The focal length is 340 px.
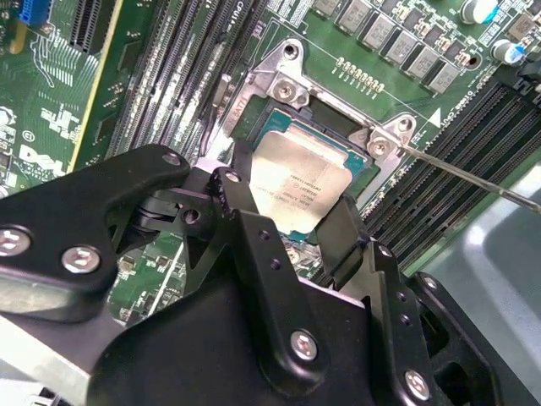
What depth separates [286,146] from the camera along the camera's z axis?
0.134 meters

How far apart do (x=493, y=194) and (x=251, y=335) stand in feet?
0.476

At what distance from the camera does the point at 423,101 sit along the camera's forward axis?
5.33 inches

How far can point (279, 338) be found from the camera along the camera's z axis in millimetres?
60

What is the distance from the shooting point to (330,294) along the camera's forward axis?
90 millimetres

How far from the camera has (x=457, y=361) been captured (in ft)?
0.303

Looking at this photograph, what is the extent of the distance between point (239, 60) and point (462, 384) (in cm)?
12.8

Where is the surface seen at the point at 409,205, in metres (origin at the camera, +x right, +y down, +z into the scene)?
(0.067, 0.002, 0.160)

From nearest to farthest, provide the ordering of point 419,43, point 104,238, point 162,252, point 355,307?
point 104,238, point 355,307, point 419,43, point 162,252

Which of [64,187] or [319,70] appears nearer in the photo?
[64,187]

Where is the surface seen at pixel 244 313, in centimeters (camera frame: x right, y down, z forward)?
(-0.5, 2.4, 7.1)

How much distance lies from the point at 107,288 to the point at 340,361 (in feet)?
0.163

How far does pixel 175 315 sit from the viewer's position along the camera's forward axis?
0.063 m

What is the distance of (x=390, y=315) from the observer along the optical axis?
8.4 centimetres

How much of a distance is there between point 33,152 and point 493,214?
220 millimetres

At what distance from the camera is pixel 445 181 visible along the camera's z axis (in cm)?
15.3

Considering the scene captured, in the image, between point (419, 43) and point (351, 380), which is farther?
point (419, 43)
